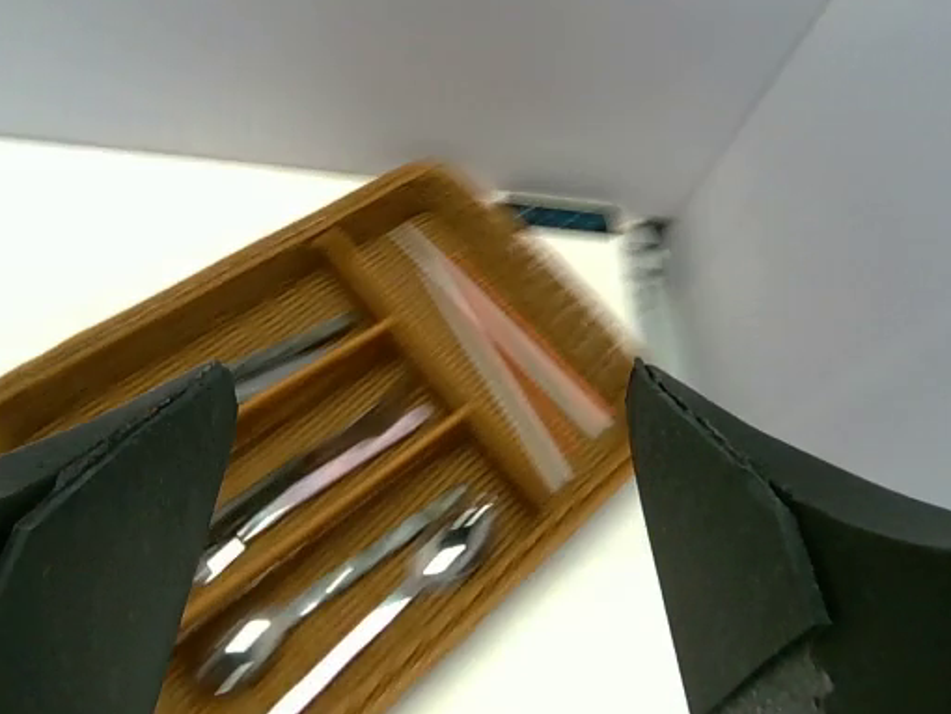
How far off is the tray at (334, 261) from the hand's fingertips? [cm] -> 43.8
